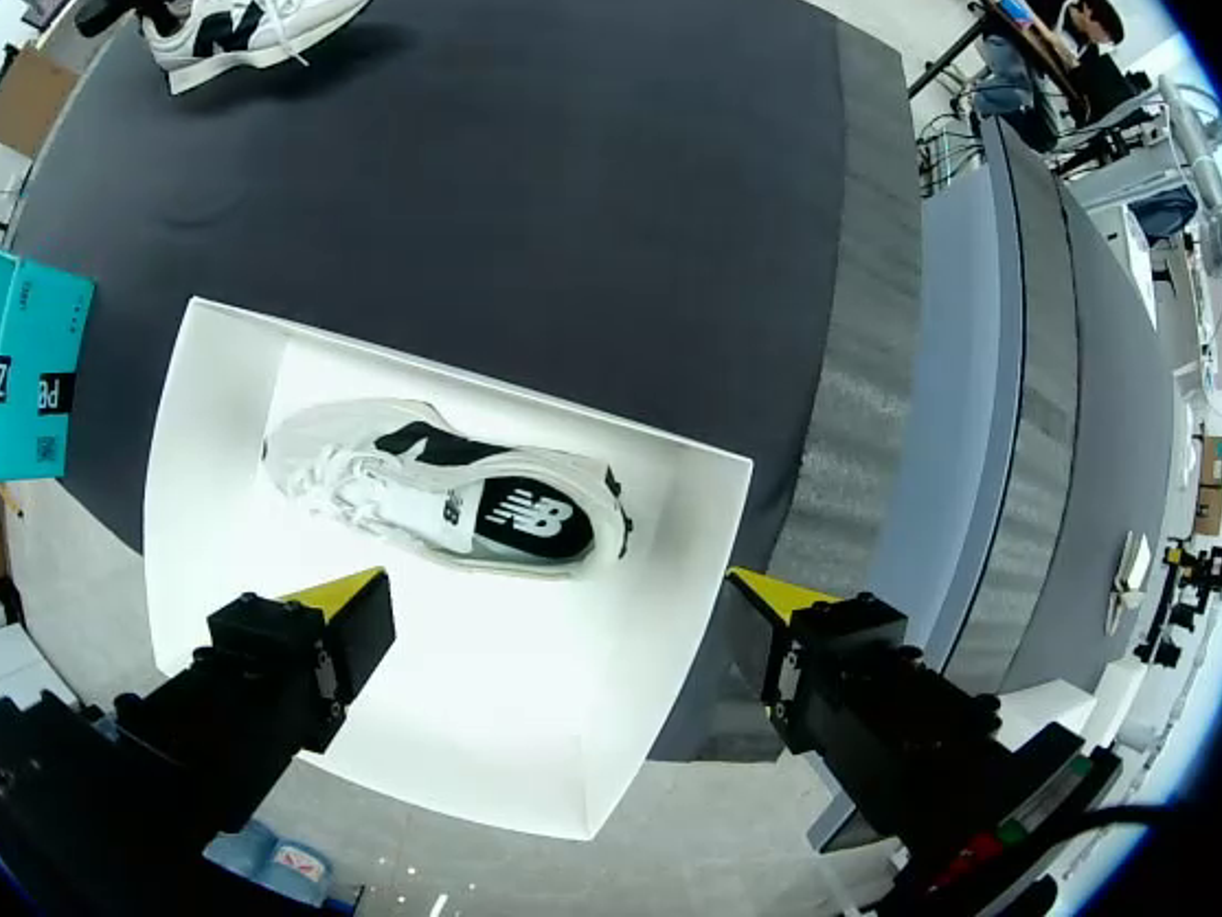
Q: If objects in the photo were listed from top to bottom, which of the shoe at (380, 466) or the white shoebox would come later?
1) the white shoebox
2) the shoe
A: 1)
Q: Would the shoe be on the left or right hand side of a person facing the camera head-on?
1) right
2) left
A: 1)
Q: Suppose a robot must pull the shoe, not push it, so it lines up with the image centre. Which side of the shoe should the gripper hold, left or right?
1) right
2) left
A: 1)
